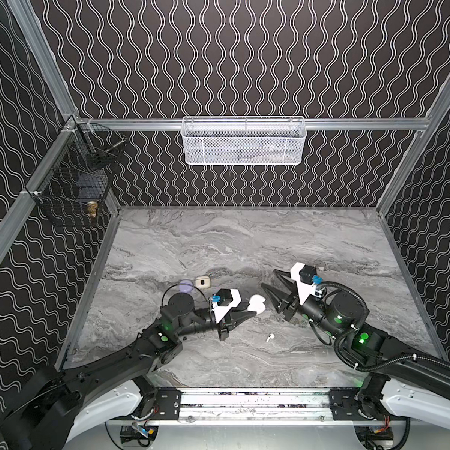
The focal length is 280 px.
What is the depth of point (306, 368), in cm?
82.2
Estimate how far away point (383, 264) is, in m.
1.045
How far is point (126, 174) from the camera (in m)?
1.141
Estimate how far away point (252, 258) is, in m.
1.060
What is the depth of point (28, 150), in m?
0.751
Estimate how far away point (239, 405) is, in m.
0.771
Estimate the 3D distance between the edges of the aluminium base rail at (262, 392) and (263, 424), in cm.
7.6
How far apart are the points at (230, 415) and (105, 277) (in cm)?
62.3
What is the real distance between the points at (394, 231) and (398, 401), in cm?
76.8
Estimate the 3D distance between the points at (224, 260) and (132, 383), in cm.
51.9
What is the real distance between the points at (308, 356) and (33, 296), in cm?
80.1
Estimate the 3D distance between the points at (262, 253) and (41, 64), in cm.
90.4
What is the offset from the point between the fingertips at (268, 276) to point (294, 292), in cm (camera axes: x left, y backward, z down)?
-4.9, 6.6, 2.7
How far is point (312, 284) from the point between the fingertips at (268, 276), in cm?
13.4
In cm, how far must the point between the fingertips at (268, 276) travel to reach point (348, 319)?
21.6
